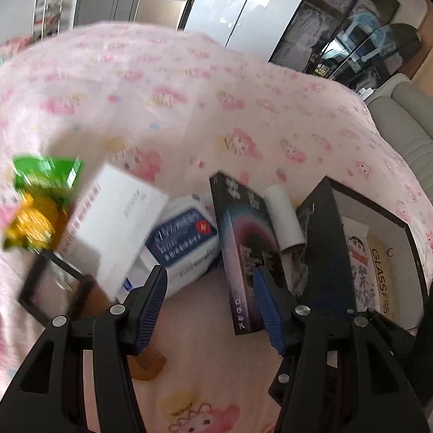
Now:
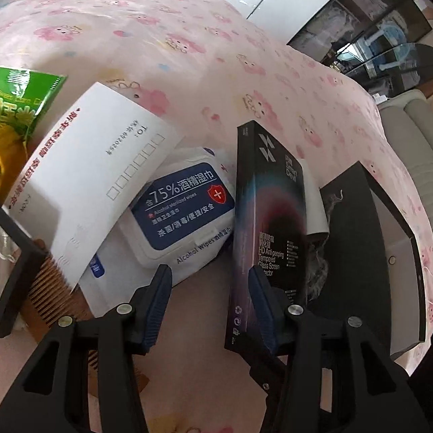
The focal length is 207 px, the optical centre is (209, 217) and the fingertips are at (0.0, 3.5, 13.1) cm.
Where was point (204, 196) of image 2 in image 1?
[193, 231]
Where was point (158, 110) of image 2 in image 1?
[155, 170]
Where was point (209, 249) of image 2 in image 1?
[202, 265]
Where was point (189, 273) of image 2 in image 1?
[188, 282]
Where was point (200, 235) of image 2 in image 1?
[194, 256]
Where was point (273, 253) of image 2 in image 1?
[252, 260]
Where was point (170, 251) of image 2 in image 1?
[175, 269]
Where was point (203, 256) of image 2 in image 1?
[197, 270]
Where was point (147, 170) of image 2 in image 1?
[150, 222]
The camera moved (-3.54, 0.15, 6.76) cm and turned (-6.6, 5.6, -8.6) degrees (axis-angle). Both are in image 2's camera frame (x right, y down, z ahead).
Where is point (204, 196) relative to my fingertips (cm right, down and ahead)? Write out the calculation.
In image 1: (193, 231)
Lens distortion: small
With the camera's turn undone = (193, 231) rotated by (6.6, -5.6, 8.6) degrees = (172, 203)
Disparity in x = 172 - 204 = -32 px
Pixels from centre = 172 - 209 = -37 px
Depth = (focal length * move right - pixels from centre * move ahead) / disparity = (207 * (-3.54) - (-37) * 6.76) / (-32) = (-732.78 - (-250.12)) / (-32) = -482.66 / (-32) = 15.1 cm
Right of the camera = (x - centre x) * depth / focal length = (204 - 209) * 15.1 / 207 = -0.4 cm
Down from the camera = (y - centre y) * depth / focal length = (196 - 217) * 15.1 / 207 = -1.5 cm
From the fingertips = (right, down, depth) - fingertips = (-0.4, -1.5, 15.1) - (0.0, 3.5, 13.1) = (-0.4, -5.0, 2.0) cm
If I closed now, would that point be between the fingertips? no
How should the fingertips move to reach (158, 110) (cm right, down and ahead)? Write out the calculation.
In image 1: (155, 170)
Lens distortion: too large to triangulate
Depth by eye: about 19.4 cm
Right of the camera: about -5.4 cm
Down from the camera: about -11.4 cm
From the fingertips = (right, down, depth) - fingertips = (-5.4, -11.4, 19.4) - (0.0, 3.5, 13.1) = (-5.4, -14.9, 6.3) cm
If I closed now, would that point be between the fingertips? no
